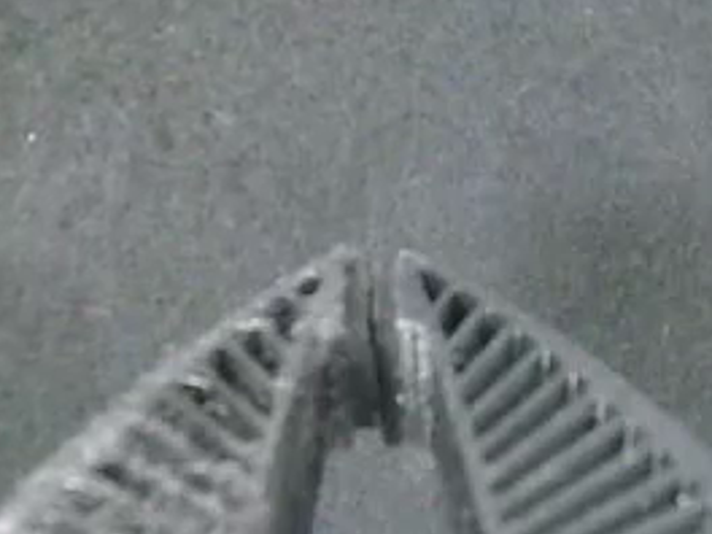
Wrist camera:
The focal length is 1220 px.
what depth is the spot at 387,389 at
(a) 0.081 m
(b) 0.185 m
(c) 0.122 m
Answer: c
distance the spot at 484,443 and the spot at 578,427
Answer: 0.008 m
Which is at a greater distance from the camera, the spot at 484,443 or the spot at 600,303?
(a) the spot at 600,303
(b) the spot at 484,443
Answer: a
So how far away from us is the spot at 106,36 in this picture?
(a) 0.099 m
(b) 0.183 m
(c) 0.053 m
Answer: b
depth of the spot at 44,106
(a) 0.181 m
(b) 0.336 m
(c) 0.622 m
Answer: a
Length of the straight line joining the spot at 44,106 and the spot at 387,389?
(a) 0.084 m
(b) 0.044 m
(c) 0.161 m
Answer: a
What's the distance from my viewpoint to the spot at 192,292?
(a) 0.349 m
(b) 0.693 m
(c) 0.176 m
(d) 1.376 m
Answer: c
